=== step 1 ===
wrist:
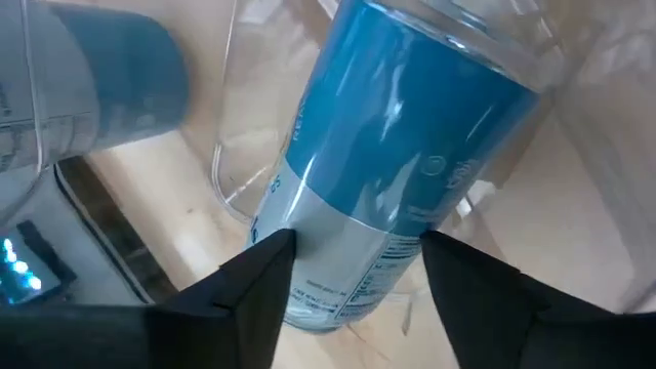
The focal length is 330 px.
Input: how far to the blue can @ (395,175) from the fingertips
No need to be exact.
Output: The blue can @ (395,175) is 3 cm away.
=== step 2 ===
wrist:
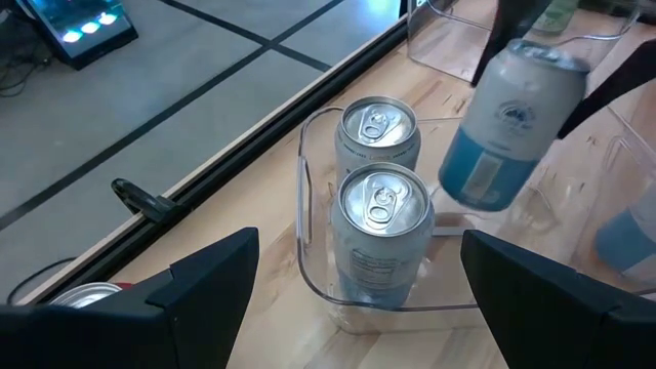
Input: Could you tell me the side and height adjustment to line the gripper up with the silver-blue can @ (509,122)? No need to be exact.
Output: The move is 10 cm to the right and 2 cm up.
